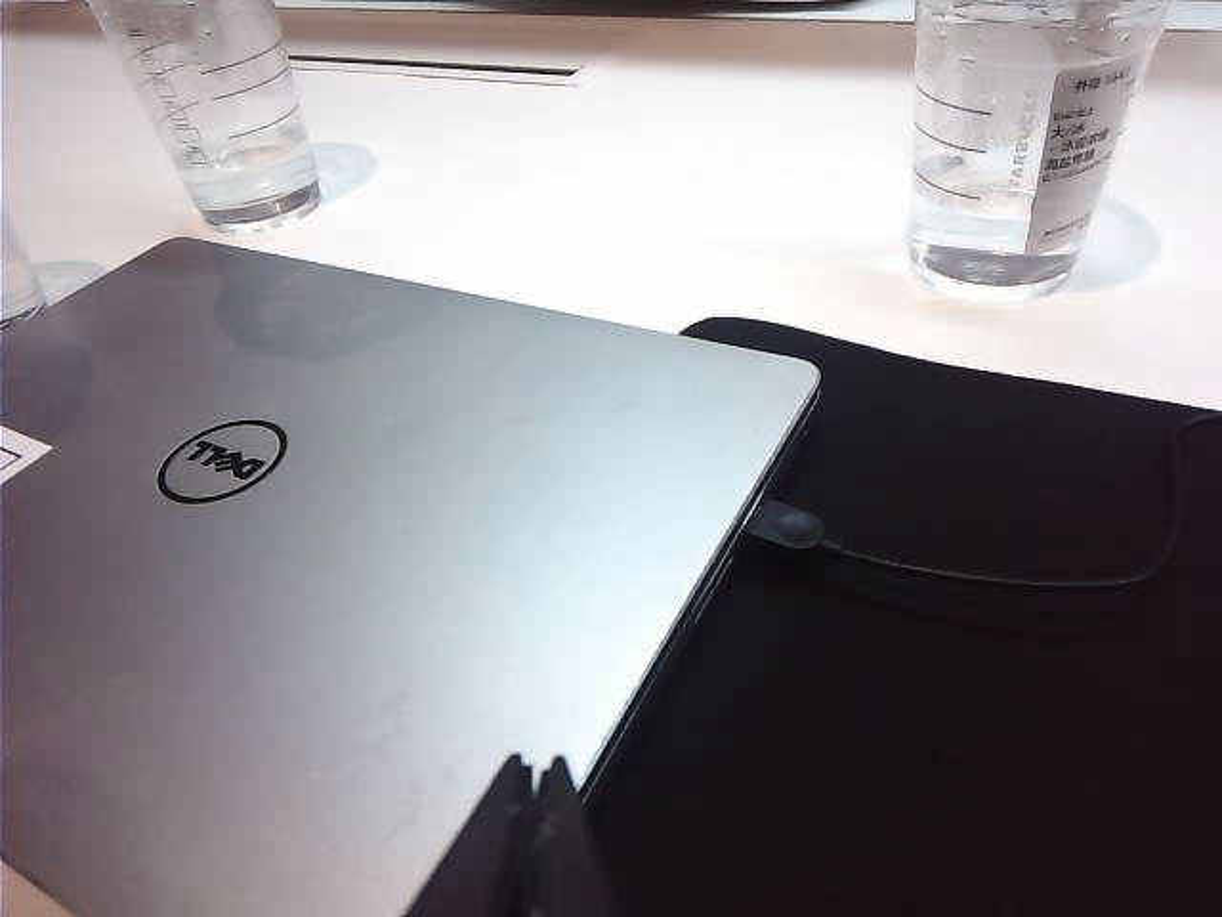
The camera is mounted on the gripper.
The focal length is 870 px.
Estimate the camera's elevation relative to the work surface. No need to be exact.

~19 cm

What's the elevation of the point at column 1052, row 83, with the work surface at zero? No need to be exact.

~9 cm

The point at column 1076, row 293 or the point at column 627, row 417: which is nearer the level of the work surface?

the point at column 1076, row 293

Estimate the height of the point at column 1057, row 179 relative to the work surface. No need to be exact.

~5 cm

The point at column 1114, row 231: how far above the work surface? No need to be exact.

~0 cm

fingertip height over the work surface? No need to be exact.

~10 cm

